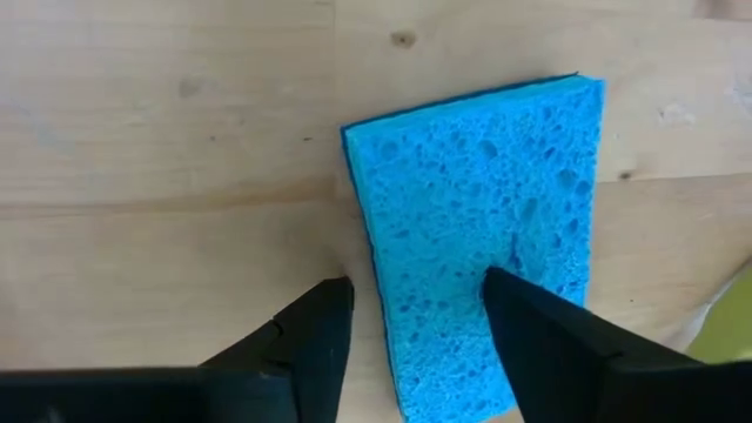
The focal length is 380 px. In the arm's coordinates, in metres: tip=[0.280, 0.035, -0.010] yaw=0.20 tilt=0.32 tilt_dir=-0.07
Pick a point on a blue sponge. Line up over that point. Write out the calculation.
Blue sponge: at (474, 163)
Going straight down, the gripper lands at: (414, 281)
Error right in the picture ≈ 0.009 m
Error up in the picture ≈ 0.038 m
Picture right, in the arm's axes = (cos(yaw), sin(yaw)) = (cos(0.20), sin(0.20)) = (0.980, 0.199)
Picture up, in the arm's axes = (-sin(yaw), cos(yaw)) = (-0.199, 0.980)
Move = error right * picture right + error up * picture up = 0.009 * (0.980, 0.199) + 0.038 * (-0.199, 0.980) = (0.001, 0.039) m
New position = tip + move = (0.280, 0.035) + (0.001, 0.039) = (0.281, 0.074) m
Distance to move = sqrt(0.001^2 + 0.039^2) = 0.039 m
Lined up to begin with (within 0.02 m)? 0.039 >= 0.02, so no
